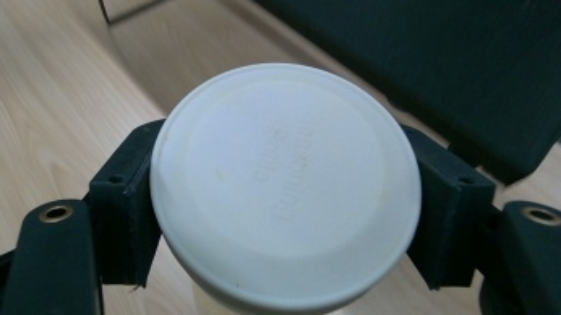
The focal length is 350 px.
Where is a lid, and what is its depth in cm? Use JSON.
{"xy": [286, 182], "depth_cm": 8.2}
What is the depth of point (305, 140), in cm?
8.9
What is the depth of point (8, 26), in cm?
57.5
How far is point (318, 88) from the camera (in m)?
0.101
